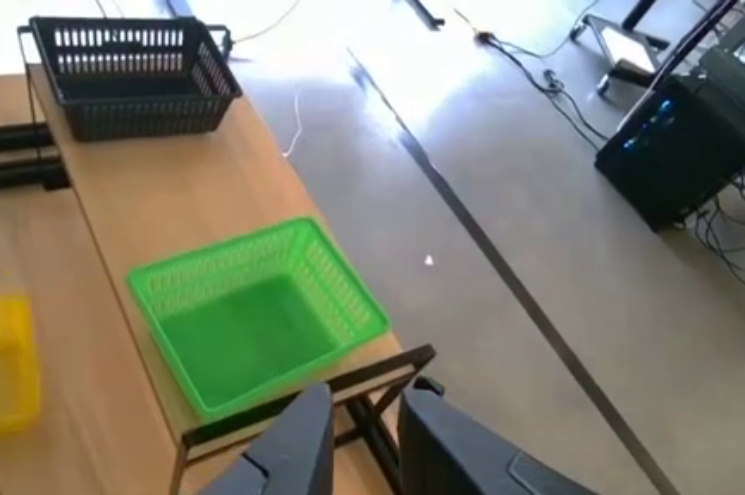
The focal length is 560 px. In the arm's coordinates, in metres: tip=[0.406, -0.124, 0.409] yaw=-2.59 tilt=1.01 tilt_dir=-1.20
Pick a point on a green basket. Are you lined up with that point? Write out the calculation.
Green basket: pixel (258, 306)
Spot straight below the gripper: below the image
Error right in the image ≈ 0.016 m
Error up in the image ≈ 0.215 m
Image right, in the arm's axes = (cos(yaw), sin(yaw)) = (cos(-2.59), sin(-2.59)) = (-0.852, -0.524)
Image up, in the arm's axes = (-sin(yaw), cos(yaw)) = (0.524, -0.852)
Move = error right * image right + error up * image up = 0.016 * (-0.852, -0.524) + 0.215 * (0.524, -0.852) = (0.099, -0.192) m
New position = tip + move = (0.406, -0.124) + (0.099, -0.192) = (0.505, -0.316) m
Distance to move = sqrt(0.099^2 + (-0.192)^2) = 0.216 m
Lined up (within 0.02 m)? 0.216 >= 0.02, so no
